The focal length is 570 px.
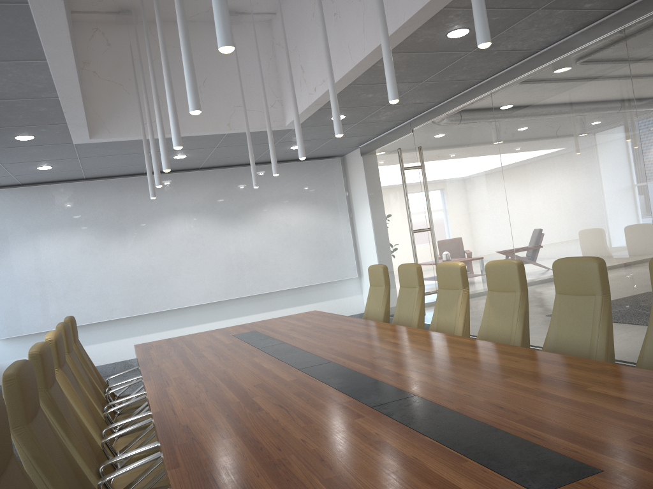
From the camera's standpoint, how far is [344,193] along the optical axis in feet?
38.0

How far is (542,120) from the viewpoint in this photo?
6382 millimetres

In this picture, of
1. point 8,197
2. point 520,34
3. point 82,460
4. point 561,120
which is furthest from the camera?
point 8,197

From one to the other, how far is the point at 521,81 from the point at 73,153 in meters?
5.95

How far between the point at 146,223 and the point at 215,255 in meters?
1.35

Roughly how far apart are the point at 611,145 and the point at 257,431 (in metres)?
4.63

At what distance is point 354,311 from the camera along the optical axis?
1176 cm

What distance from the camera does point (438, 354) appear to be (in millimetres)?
3818

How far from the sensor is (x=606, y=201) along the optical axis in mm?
5733

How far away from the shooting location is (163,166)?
17.0 ft

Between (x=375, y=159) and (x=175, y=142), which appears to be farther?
(x=375, y=159)

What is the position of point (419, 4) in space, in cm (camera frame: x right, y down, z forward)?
(74, -191, 450)

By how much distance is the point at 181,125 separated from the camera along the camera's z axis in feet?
24.8

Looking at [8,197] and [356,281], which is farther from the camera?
[356,281]

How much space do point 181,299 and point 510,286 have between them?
7.15 m

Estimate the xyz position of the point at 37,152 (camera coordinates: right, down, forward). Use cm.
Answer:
(-382, -122, 748)

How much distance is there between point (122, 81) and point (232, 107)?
145 centimetres

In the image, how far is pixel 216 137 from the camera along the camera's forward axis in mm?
8204

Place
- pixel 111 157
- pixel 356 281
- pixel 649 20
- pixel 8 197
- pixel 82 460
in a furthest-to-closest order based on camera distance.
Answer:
pixel 356 281, pixel 8 197, pixel 111 157, pixel 649 20, pixel 82 460

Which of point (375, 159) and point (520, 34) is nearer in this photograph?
point (520, 34)

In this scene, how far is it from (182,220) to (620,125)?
7.43 metres

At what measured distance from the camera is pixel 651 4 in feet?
16.3

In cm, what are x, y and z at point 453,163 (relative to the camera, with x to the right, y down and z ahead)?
(182, -116, 812)
